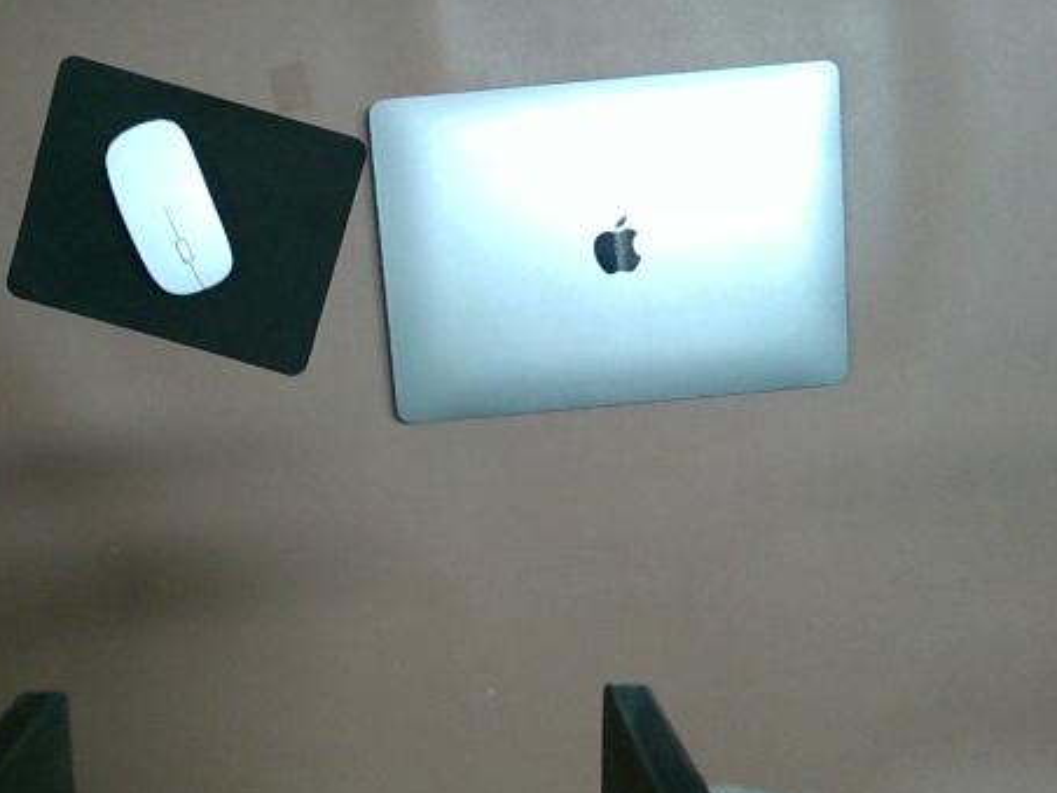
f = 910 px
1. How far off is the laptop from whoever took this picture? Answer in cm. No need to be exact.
59
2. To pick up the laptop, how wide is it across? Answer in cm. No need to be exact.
21
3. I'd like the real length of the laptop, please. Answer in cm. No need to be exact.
30
